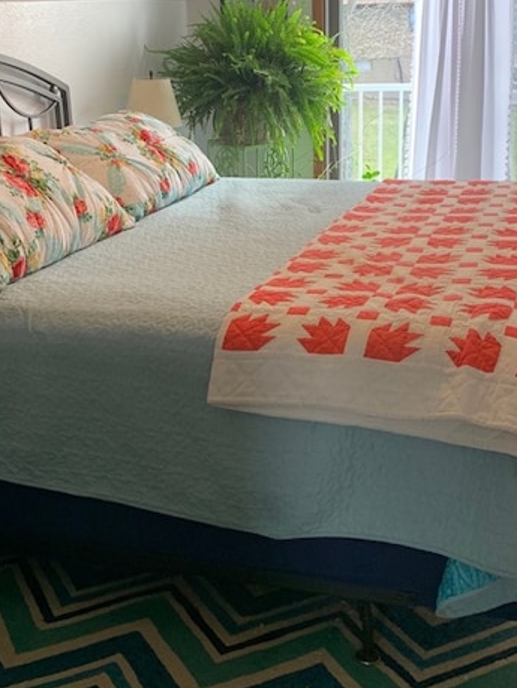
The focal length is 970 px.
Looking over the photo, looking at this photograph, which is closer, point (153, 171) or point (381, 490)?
point (381, 490)

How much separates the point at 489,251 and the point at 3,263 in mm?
1261

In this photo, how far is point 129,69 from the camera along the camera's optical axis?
184 inches

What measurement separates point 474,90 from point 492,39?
0.26 meters

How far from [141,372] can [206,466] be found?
0.81 ft

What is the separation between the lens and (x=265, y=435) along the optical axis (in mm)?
2025

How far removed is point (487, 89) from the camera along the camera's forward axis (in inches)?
190

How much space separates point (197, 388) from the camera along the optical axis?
2.07 meters

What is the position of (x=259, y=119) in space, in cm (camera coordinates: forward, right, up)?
(457, 1, 107)

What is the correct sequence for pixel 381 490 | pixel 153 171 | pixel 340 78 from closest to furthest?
pixel 381 490
pixel 153 171
pixel 340 78

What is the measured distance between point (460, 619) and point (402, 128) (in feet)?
11.6

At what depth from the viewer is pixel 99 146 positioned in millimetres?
3252

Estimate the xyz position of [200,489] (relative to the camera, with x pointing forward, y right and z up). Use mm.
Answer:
(2116, -126, -313)

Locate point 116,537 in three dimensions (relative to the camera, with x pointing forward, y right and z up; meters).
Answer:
(2.28, -0.33, -0.45)

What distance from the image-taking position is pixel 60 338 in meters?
2.18

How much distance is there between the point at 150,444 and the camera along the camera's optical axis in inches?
83.9

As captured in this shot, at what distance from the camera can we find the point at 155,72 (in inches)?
192

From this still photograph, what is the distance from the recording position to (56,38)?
399cm

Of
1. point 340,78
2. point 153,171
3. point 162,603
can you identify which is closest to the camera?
point 162,603

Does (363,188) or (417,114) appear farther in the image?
(417,114)

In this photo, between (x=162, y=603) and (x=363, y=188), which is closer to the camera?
(x=162, y=603)

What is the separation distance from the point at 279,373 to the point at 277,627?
0.68 meters

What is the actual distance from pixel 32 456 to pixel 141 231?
101 centimetres
